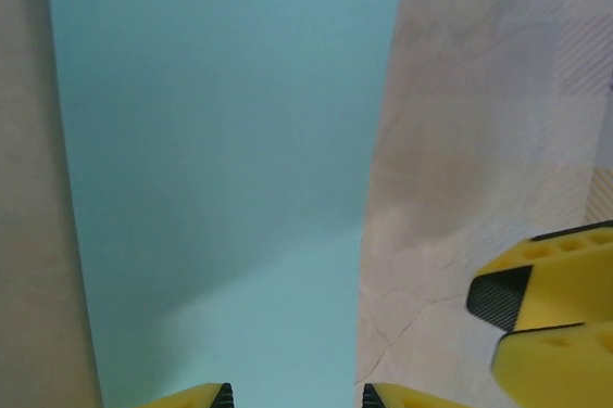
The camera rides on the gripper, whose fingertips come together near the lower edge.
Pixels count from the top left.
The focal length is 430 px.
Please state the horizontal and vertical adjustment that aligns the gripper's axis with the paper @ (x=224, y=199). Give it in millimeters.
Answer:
17 millimetres to the left, 37 millimetres up
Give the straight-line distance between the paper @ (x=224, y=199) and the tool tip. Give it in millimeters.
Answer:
about 50 millimetres
